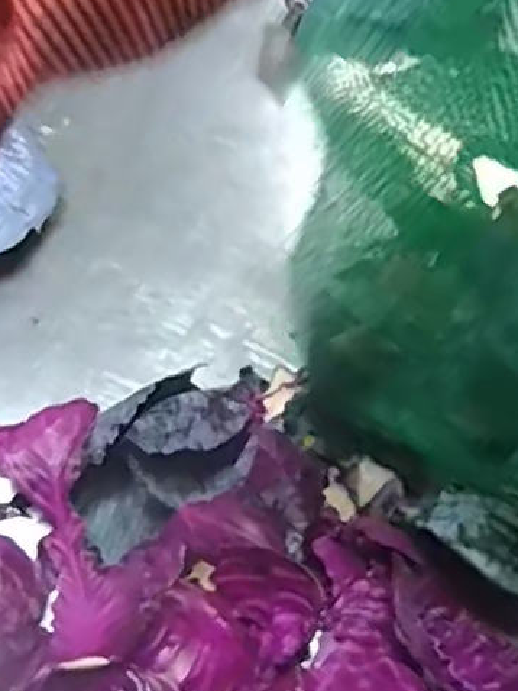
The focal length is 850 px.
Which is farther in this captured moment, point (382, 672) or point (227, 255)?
point (227, 255)

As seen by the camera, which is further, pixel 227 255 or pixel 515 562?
pixel 227 255

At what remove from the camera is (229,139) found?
825mm

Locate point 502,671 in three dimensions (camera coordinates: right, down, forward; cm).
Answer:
(15.1, 20.4, 53.8)

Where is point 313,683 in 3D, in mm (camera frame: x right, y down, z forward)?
(34, 211, 520)

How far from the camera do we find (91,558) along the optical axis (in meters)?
0.57

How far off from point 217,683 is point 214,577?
70mm

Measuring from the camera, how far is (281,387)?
0.65 meters

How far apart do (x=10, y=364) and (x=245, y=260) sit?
0.714ft

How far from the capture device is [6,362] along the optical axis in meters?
0.67

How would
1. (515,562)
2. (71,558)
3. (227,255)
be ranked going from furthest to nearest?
(227,255), (71,558), (515,562)

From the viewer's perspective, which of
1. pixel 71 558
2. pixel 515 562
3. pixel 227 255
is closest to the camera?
pixel 515 562

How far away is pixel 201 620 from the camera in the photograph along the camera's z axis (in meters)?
0.53

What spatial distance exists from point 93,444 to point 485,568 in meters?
0.27

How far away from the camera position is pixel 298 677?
520mm

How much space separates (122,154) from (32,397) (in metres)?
0.27

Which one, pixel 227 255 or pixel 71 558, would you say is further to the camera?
pixel 227 255

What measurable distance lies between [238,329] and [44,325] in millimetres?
160

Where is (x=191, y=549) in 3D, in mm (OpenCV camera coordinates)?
(-45, 138, 561)

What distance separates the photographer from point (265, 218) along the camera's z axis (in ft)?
2.51

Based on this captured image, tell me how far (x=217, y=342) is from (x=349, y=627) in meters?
0.26

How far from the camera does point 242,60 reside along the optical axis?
86.7 centimetres

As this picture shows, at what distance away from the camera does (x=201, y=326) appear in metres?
0.71
